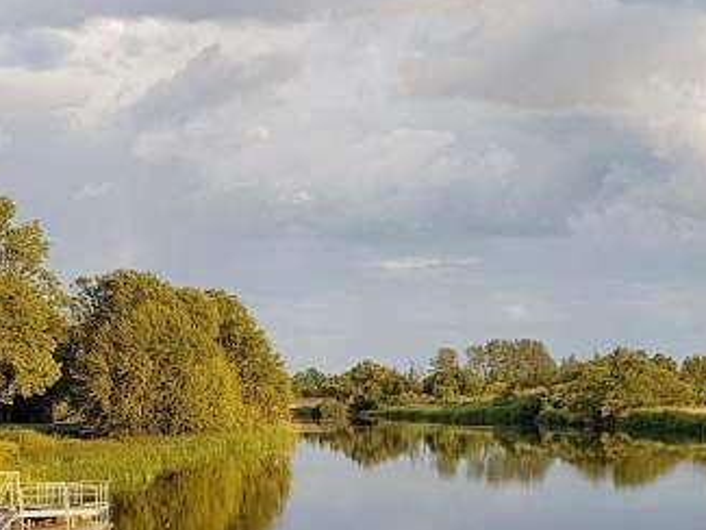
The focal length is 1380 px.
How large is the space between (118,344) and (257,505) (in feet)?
95.8

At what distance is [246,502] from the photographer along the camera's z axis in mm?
49898

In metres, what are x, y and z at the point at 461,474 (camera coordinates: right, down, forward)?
(5.24, 10.15, 66.77)

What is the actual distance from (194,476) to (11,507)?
23.6 m

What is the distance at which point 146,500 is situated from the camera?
48893mm

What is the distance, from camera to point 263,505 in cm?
4966

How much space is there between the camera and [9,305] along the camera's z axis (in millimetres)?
60350

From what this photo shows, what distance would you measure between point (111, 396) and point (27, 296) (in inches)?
598

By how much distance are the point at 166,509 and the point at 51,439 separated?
22617 mm

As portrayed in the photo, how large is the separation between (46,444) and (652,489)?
27.1m

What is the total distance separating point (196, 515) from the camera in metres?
44.6

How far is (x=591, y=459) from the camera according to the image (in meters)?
75.9

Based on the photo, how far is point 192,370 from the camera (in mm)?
77405

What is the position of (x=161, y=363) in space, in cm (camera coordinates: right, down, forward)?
(-1068, 552, 7689)

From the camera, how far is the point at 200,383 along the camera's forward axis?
77.8 metres

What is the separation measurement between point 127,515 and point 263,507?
6615 mm

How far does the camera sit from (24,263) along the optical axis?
65.4m

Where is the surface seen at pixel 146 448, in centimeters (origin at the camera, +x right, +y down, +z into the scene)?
(-1001, 889, 6667)
